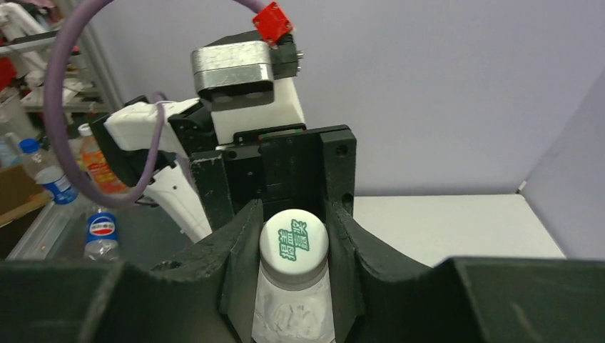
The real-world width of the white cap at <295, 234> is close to 0.026m.
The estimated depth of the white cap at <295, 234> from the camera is 0.124m.
